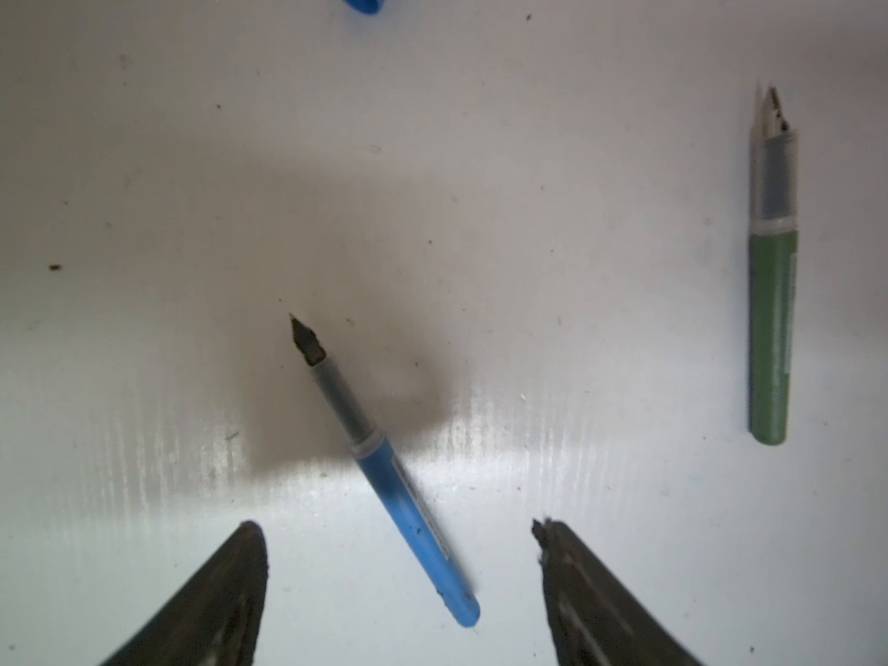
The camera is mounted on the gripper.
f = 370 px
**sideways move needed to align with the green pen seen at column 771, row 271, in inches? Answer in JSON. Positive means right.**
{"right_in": 5.1}

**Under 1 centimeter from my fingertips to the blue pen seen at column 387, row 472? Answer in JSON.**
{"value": false}

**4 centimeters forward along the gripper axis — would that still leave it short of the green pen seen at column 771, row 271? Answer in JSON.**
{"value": true}

